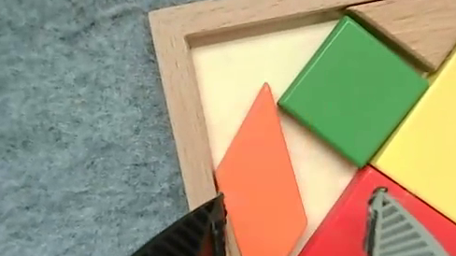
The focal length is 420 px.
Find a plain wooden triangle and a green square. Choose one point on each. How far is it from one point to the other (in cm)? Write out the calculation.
Plain wooden triangle: pixel (427, 22), depth: about 13.5 cm
Green square: pixel (352, 94), depth: about 13.6 cm
Gap in the image plane: about 3.3 cm
Depth gap = 13.6 - 13.5 = 0.1 cm
Straight-line distance = sqrt(gap in the image plane^2 + depth gap^2) = sqrt(3.3^2 + 0.1^2) = 3.3 cm
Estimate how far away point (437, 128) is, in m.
0.139
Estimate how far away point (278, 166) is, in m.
0.140
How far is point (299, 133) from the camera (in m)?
0.146
